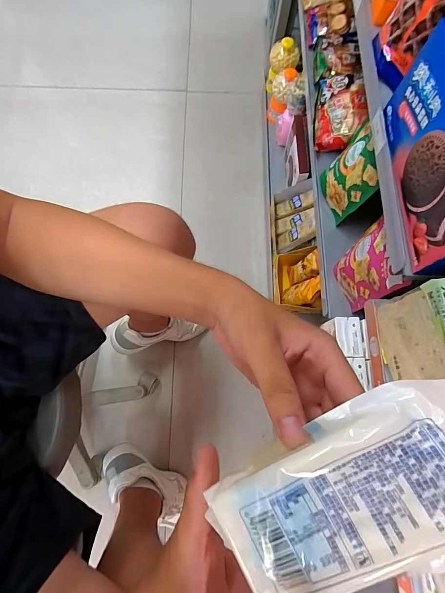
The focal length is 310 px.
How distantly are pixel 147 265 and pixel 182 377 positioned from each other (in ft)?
2.118

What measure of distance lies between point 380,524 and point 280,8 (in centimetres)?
141.2

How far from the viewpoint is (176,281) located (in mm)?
267

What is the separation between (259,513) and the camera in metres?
0.150

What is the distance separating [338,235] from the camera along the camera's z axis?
61.3cm

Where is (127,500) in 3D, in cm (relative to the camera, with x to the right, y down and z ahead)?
(-18.5, 39.5, 59.8)

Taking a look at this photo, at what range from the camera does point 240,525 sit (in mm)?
154

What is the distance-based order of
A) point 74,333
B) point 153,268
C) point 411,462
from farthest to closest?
point 74,333, point 153,268, point 411,462

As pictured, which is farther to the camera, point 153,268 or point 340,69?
point 340,69

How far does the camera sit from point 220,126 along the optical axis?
1234 mm

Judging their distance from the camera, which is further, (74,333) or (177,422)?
(177,422)

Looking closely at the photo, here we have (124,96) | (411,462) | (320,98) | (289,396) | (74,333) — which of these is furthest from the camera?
(124,96)

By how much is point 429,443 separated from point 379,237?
1.203 feet

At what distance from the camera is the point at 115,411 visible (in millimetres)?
838

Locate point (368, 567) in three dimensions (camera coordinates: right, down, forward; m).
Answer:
(0.060, 0.112, 0.127)

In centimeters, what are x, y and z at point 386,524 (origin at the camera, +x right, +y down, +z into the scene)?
(6.9, 9.5, 12.9)

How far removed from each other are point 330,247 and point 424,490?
1.817ft

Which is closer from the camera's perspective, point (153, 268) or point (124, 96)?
point (153, 268)

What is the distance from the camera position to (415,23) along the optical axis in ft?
1.165

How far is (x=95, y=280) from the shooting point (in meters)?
0.280

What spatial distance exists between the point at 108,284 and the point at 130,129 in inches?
39.04

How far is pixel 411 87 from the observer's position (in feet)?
1.112

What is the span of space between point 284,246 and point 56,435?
2.142 feet
